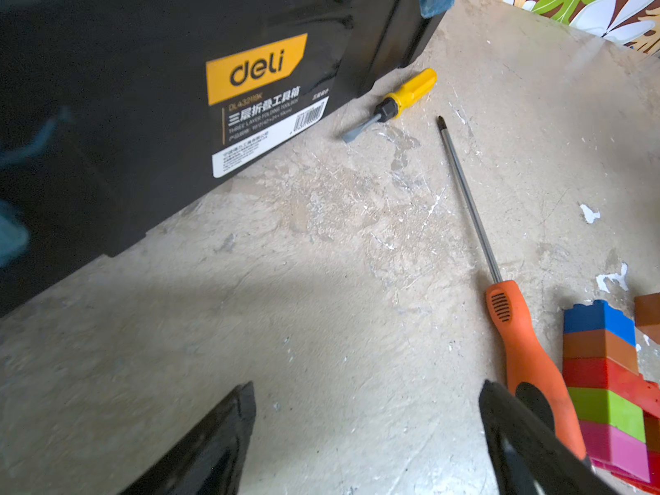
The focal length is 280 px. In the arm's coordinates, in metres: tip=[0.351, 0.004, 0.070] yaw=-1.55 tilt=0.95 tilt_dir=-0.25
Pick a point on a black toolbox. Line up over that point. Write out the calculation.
Black toolbox: at (136, 98)
Going straight down, the gripper lands at: (333, 392)
Error right in the picture ≈ -0.081 m
Error up in the picture ≈ 0.076 m
Picture right, in the arm's axes = (cos(yaw), sin(yaw)) = (cos(-1.55), sin(-1.55)) = (0.021, -1.000)
Picture up, in the arm's axes = (-sin(yaw), cos(yaw)) = (1.000, 0.021)
Move = error right · picture right + error up · picture up = -0.081 · (0.021, -1.000) + 0.076 · (1.000, 0.021) = (0.074, 0.083) m
Target = tip + move = (0.351, 0.004) + (0.074, 0.083) = (0.425, 0.087) m
Distance to move = √(0.074² + 0.083²) = 0.111 m
Lined up already (within 0.02 m)? 0.111 ≥ 0.02, so no
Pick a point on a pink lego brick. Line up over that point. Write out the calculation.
Pink lego brick: at (618, 452)
Going straight down, the gripper lands at: (333, 392)
Error right in the picture ≈ 0.166 m
Error up in the picture ≈ -0.032 m
Picture right, in the arm's axes = (cos(yaw), sin(yaw)) = (cos(-1.55), sin(-1.55)) = (0.021, -1.000)
Picture up, in the arm's axes = (-sin(yaw), cos(yaw)) = (1.000, 0.021)
Move = error right · picture right + error up · picture up = 0.166 · (0.021, -1.000) + (-0.032) · (1.000, 0.021) = (-0.029, -0.167) m
Target = tip + move = (0.351, 0.004) + (-0.029, -0.167) = (0.322, -0.163) m
Distance to move = √((-0.029)² + (-0.167)²) = 0.169 m
Lined up already (within 0.02 m)? 0.169 ≥ 0.02, so no
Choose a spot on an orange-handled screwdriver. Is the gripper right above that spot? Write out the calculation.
Orange-handled screwdriver: at (535, 382)
Going straight down, the gripper lands at: (333, 392)
Error right in the picture ≈ 0.117 m
Error up in the picture ≈ 0.004 m
Picture right, in the arm's axes = (cos(yaw), sin(yaw)) = (cos(-1.55), sin(-1.55)) = (0.021, -1.000)
Picture up, in the arm's axes = (-sin(yaw), cos(yaw)) = (1.000, 0.021)
Move = error right · picture right + error up · picture up = 0.117 · (0.021, -1.000) + 0.004 · (1.000, 0.021) = (0.006, -0.117) m
Target = tip + move = (0.351, 0.004) + (0.006, -0.117) = (0.357, -0.113) m
Distance to move = √(0.006² + (-0.117)²) = 0.117 m
Lined up (within 0.02 m)? 0.117 ≥ 0.02, so no
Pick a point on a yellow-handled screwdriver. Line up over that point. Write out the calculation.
Yellow-handled screwdriver: at (400, 100)
Going straight down, the gripper lands at: (333, 392)
Error right in the picture ≈ 0.040 m
Error up in the picture ≈ 0.196 m
Picture right, in the arm's axes = (cos(yaw), sin(yaw)) = (cos(-1.55), sin(-1.55)) = (0.021, -1.000)
Picture up, in the arm's axes = (-sin(yaw), cos(yaw)) = (1.000, 0.021)
Move = error right · picture right + error up · picture up = 0.040 · (0.021, -1.000) + 0.196 · (1.000, 0.021) = (0.197, -0.036) m
Target = tip + move = (0.351, 0.004) + (0.197, -0.036) = (0.548, -0.032) m
Distance to move = √(0.197² + (-0.036)²) = 0.200 m
Lined up already (within 0.02 m)? 0.200 ≥ 0.02, so no
